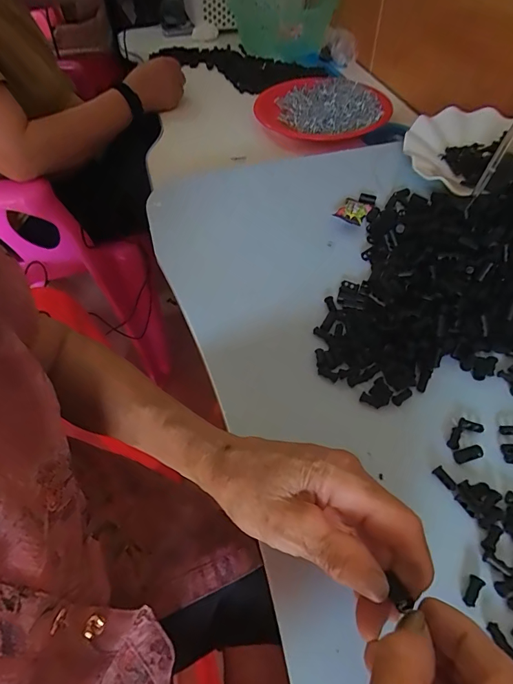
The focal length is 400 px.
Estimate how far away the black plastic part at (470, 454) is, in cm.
28.2
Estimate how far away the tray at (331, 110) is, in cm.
71.7
